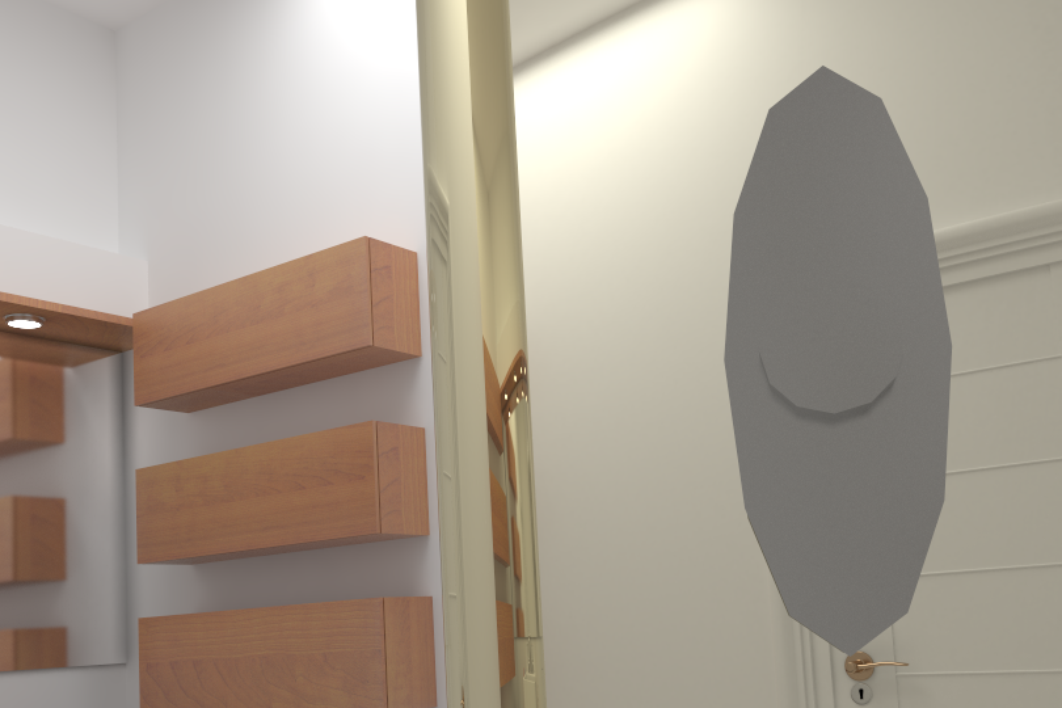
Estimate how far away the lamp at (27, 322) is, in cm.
294.3
